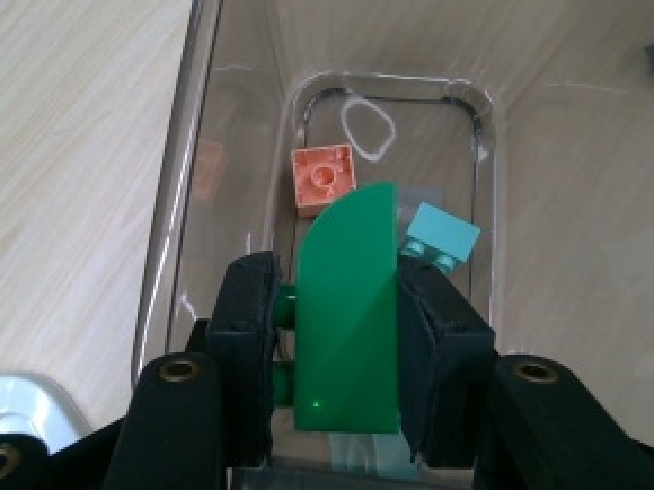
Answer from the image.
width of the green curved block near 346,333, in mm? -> 19 mm or so.
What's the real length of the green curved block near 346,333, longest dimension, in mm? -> My estimate is 46 mm.
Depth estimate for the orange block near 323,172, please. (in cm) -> Maybe 26.2 cm.
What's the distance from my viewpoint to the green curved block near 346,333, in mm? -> Estimated at 94 mm.
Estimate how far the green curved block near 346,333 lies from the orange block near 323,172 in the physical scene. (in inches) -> Best guess: 7.1 in.
